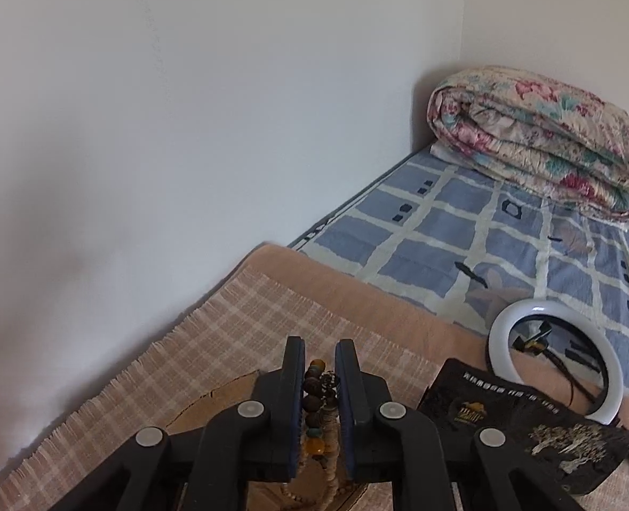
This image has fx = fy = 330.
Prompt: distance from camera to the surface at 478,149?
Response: 819 mm

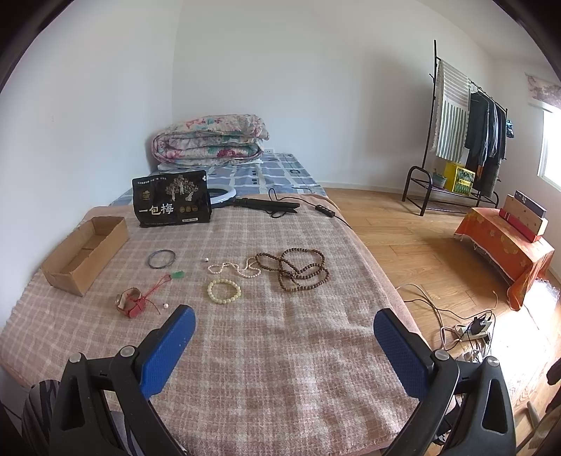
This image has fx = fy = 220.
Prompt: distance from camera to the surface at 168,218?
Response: 562 mm

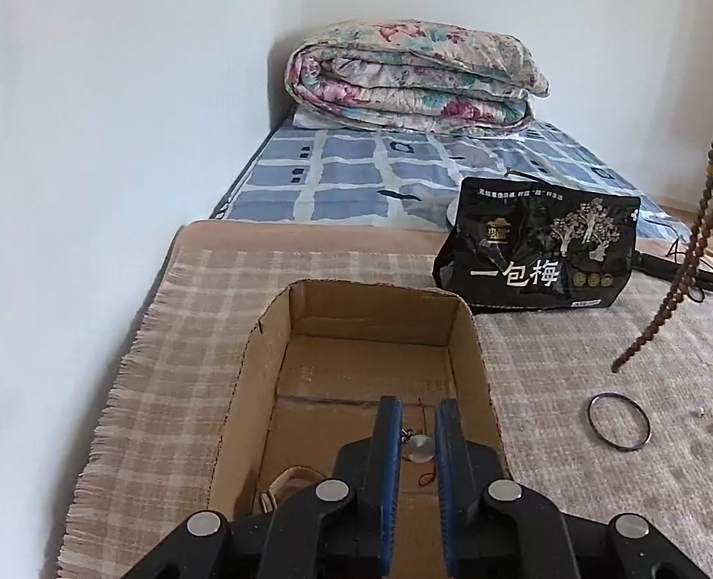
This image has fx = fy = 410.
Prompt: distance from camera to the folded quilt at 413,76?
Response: 1022 mm

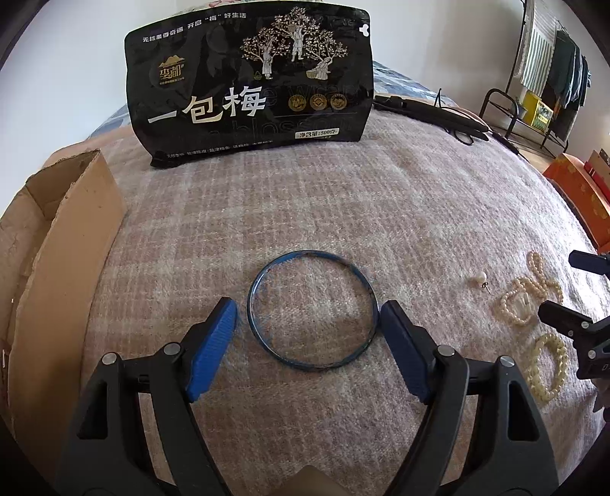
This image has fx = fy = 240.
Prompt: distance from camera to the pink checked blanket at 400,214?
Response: 167 mm

